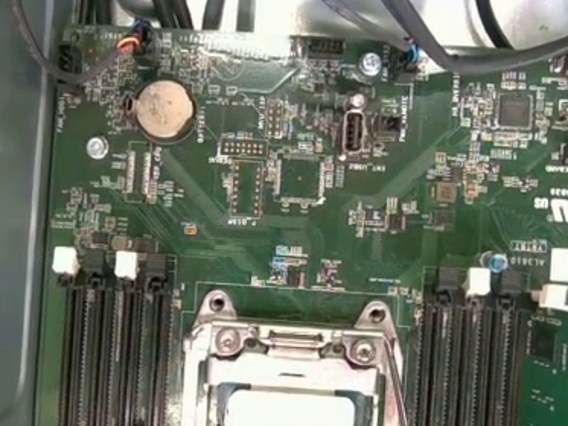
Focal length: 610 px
Q: Does the spot at pixel (x=530, y=78) lie farther from the camera than the spot at pixel (x=8, y=6)? Write 1 for yes and 0 for no.
A: 1
Q: The spot at pixel (x=221, y=41) — depth (centimeters)?
A: 21.6 centimeters
Q: Find the distance between the spot at pixel (x=402, y=172) and the camera. Report lengths in centimeters.
A: 21.4 centimeters
Q: depth of the spot at pixel (x=326, y=422)
Report lengths in centimeters.
A: 20.1 centimeters
